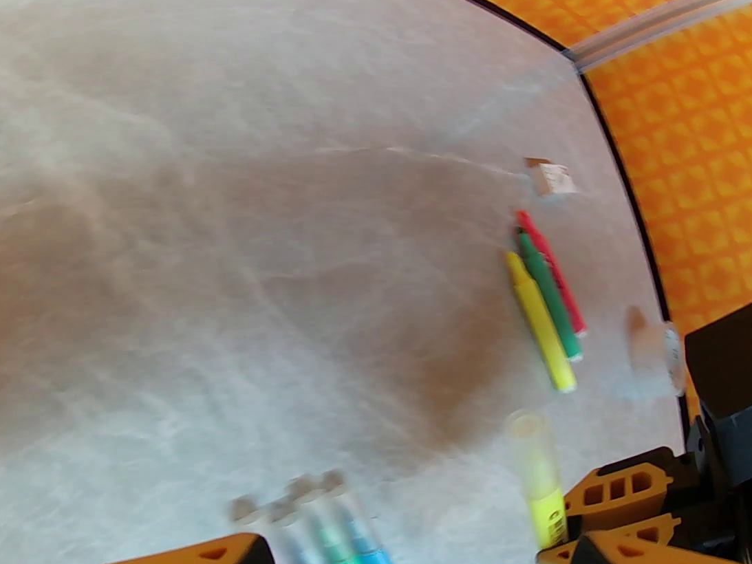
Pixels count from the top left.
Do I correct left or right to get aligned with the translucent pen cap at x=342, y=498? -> My answer: left.
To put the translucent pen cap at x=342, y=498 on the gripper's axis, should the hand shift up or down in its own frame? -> It's down.
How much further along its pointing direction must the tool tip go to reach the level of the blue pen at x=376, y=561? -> The blue pen at x=376, y=561 is 7cm ahead.
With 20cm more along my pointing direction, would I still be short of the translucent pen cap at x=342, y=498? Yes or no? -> No.
